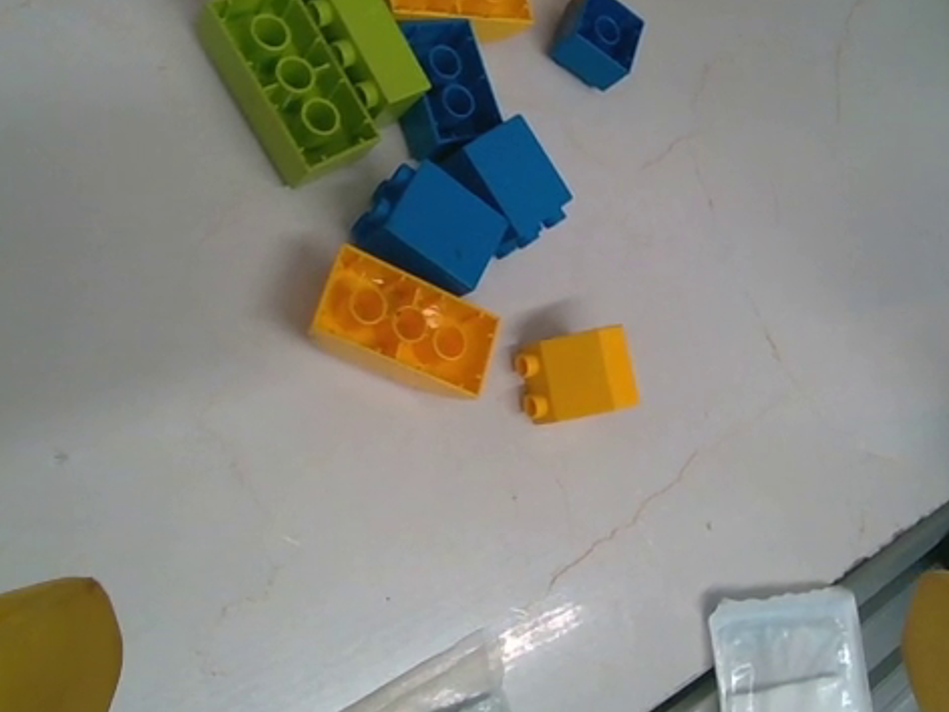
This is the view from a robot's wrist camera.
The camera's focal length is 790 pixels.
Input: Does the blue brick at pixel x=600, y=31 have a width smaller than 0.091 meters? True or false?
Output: True.
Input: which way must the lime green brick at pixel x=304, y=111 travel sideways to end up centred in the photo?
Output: Right.
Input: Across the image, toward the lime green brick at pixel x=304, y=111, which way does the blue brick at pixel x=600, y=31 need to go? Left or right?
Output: Left.
